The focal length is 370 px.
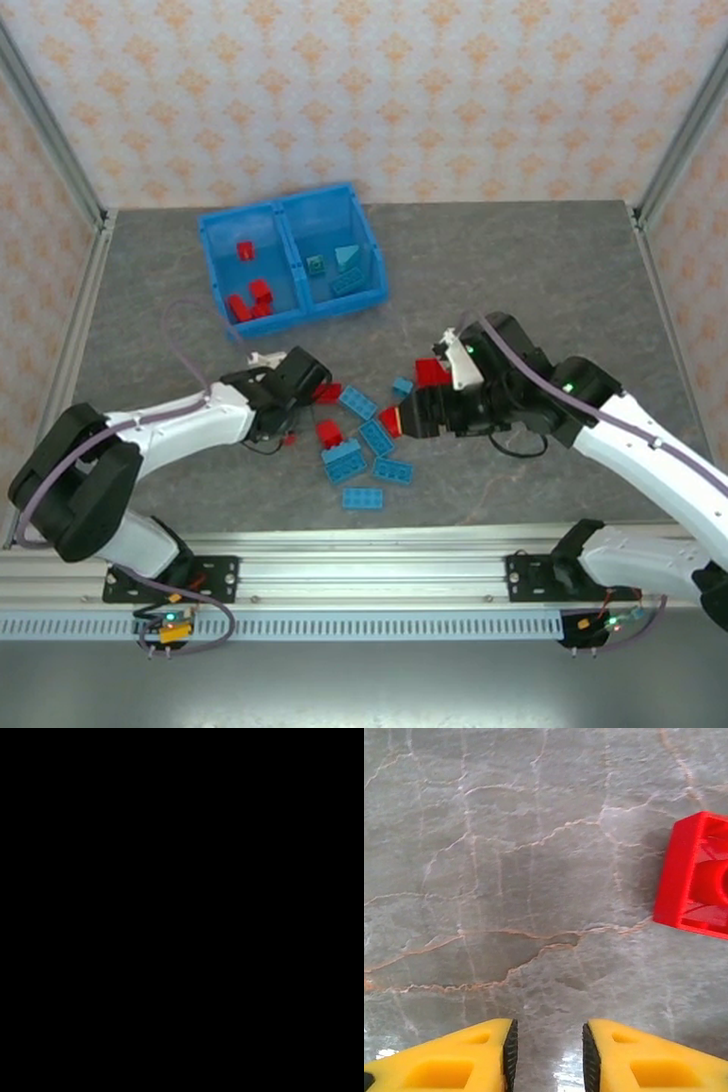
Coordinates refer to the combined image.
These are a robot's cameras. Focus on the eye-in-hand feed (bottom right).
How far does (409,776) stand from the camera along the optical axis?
4.42 inches

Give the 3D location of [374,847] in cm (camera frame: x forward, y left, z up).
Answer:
(11.3, 5.3, 1.9)

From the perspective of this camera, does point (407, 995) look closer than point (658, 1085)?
No

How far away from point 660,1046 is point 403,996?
8.0 cm

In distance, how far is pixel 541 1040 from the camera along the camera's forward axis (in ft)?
0.394

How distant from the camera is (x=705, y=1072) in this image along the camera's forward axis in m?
0.065

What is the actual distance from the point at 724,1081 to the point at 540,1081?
0.237 feet

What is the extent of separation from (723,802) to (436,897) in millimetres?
97

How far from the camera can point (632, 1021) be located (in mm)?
122

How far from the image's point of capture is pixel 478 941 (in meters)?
0.117

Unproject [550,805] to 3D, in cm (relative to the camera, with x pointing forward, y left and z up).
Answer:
(11.6, -0.1, 3.3)

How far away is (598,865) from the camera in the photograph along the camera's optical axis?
118 millimetres

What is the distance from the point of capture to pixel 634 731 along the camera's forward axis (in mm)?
116

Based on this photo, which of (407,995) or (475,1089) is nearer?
(475,1089)

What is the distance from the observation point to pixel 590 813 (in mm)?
117

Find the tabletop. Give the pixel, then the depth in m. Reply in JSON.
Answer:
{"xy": [438, 860], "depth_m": 0.114}
